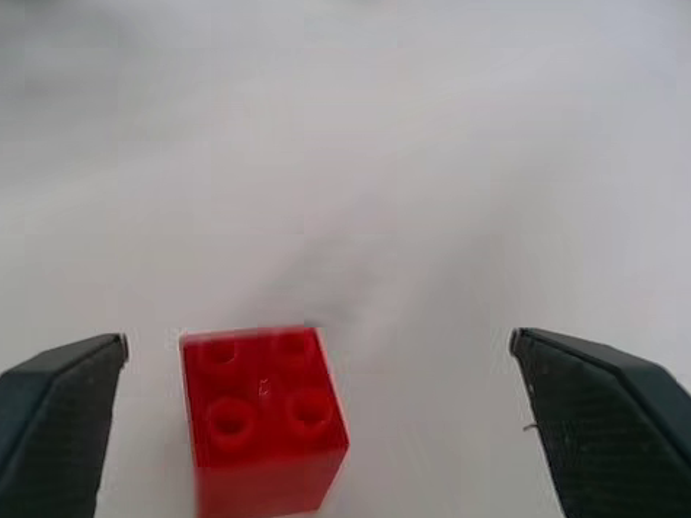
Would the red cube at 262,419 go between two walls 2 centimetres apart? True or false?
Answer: False
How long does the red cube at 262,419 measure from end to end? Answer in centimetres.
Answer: 4.7
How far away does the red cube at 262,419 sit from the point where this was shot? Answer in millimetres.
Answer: 121
